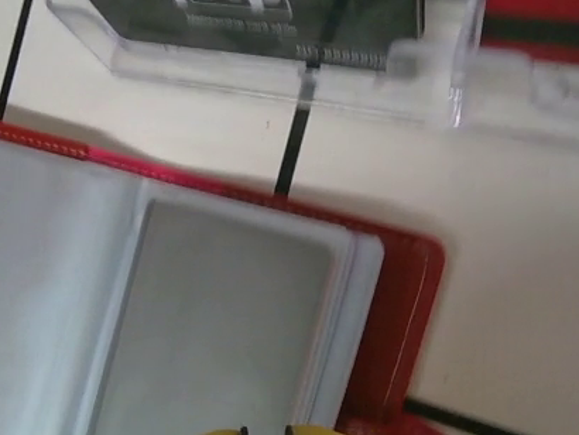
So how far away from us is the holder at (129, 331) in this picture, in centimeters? approximately 14.0 centimeters
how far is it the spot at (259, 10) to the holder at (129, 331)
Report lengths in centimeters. approximately 8.4 centimeters
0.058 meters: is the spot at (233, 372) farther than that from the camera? yes
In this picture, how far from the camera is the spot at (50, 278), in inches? approximately 5.9 inches
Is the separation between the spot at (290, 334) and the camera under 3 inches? no
